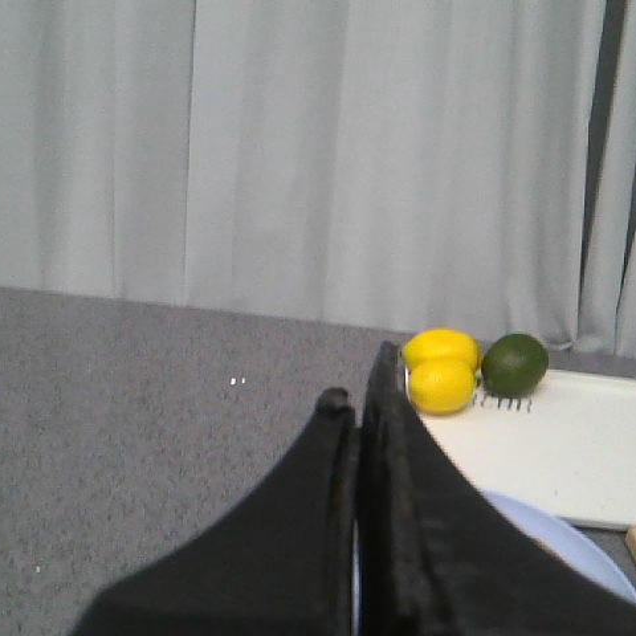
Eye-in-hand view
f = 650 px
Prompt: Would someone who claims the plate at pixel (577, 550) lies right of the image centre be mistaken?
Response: no

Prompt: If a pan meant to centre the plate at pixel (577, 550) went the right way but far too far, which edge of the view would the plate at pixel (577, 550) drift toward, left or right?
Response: left

